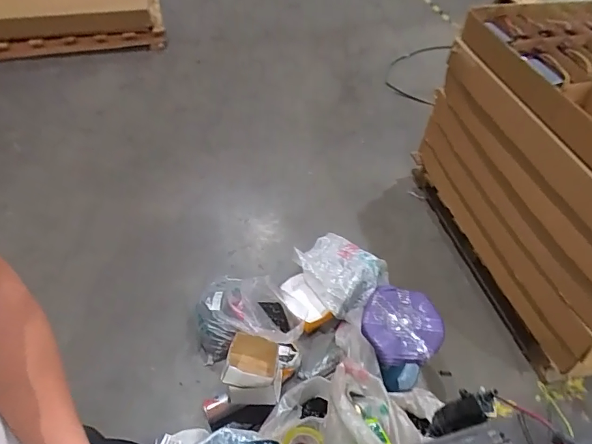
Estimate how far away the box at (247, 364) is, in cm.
121.8
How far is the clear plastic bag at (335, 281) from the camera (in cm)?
151.2
